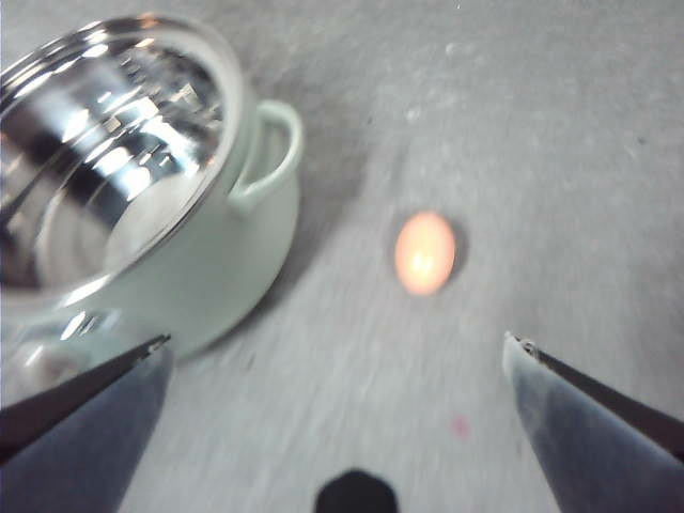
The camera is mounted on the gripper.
pixel (x=237, y=260)–pixel (x=382, y=91) distance (centimeters) = 23.5
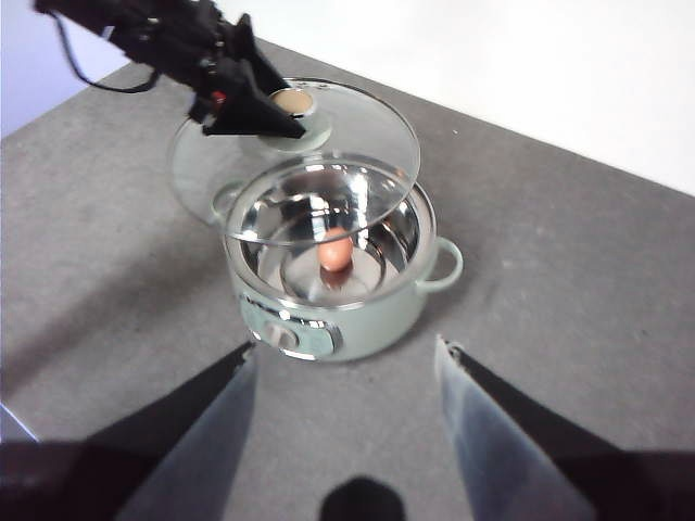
pixel (x=352, y=25)–pixel (x=653, y=135) distance (centimeters) = 53.0
